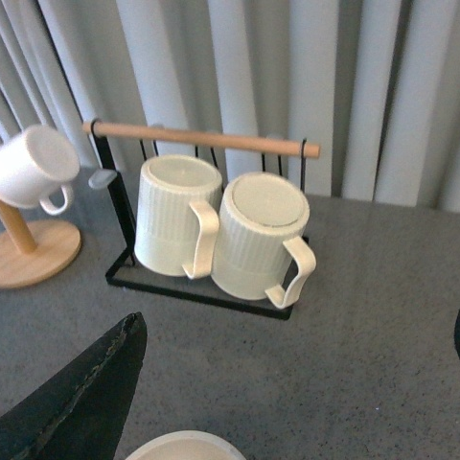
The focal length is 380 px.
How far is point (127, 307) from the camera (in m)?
0.44
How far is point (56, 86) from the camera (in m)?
0.61
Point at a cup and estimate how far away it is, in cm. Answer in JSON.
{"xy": [36, 163], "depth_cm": 39.0}
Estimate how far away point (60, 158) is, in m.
0.42
